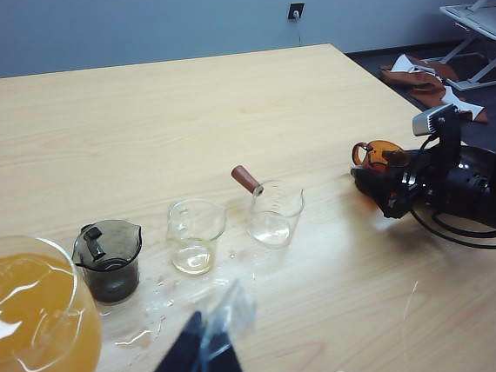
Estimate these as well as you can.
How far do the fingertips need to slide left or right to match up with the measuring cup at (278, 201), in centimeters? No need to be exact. 5 to the right
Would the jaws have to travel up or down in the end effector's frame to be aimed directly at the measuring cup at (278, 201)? down
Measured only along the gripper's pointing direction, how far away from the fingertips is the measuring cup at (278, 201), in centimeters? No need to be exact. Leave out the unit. 38
